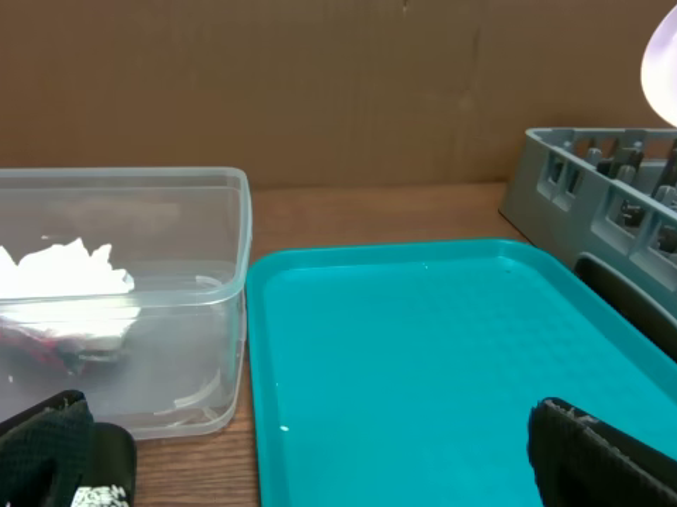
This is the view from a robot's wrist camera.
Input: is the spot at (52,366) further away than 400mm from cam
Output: no
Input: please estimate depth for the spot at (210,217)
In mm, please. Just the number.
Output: 389
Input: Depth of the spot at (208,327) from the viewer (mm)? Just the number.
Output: 237
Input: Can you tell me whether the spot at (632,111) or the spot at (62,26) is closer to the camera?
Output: spot at (62,26)
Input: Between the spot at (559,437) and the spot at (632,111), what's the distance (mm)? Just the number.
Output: 729
